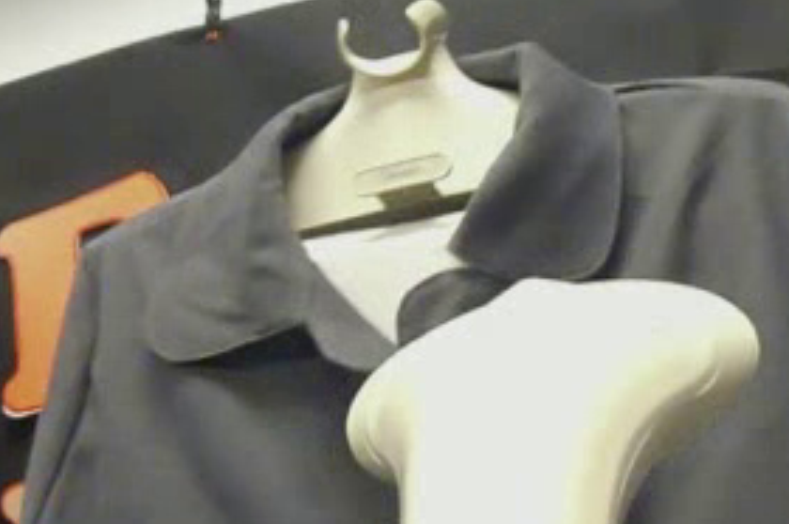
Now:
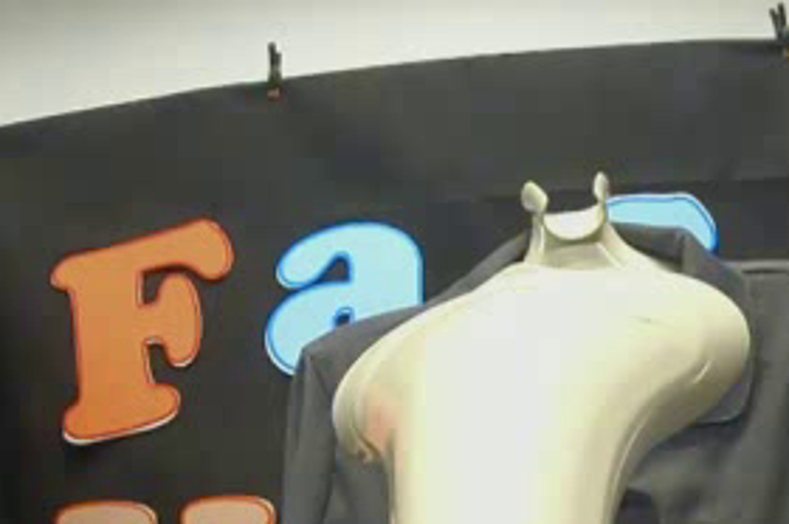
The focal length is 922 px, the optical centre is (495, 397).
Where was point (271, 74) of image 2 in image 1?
[210, 17]
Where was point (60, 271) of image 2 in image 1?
[0, 240]
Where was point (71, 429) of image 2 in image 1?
[10, 402]
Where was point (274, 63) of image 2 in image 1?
[213, 6]
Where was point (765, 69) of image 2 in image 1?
out of view
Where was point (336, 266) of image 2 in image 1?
hidden
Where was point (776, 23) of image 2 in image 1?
out of view
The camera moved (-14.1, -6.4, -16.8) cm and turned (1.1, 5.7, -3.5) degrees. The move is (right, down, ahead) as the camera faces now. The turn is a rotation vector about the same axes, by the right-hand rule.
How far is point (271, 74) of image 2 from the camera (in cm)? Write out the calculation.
Same point in image 1: (210, 17)
Lens distortion: too large to triangulate
Depth by eye ≈ 135.3 cm
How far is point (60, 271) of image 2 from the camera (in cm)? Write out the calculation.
Same point in image 1: (0, 240)
Lens distortion: too large to triangulate
Depth by eye ≈ 126.3 cm
